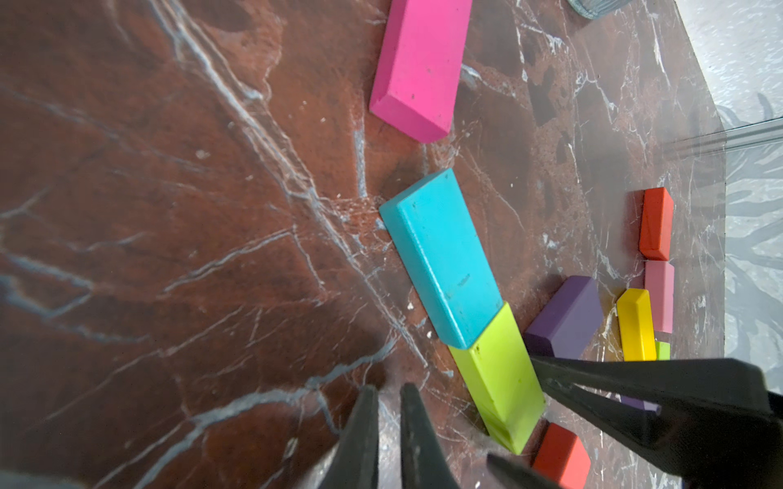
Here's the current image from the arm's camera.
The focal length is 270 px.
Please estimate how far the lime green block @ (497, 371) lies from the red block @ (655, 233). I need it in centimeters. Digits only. 24.6
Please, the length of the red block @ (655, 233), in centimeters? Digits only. 6.4
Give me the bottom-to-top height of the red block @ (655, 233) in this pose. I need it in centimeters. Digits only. 1.5
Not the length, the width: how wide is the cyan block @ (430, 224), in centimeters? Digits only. 3.1
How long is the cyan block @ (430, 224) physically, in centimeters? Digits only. 6.2
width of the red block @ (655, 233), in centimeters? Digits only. 2.7
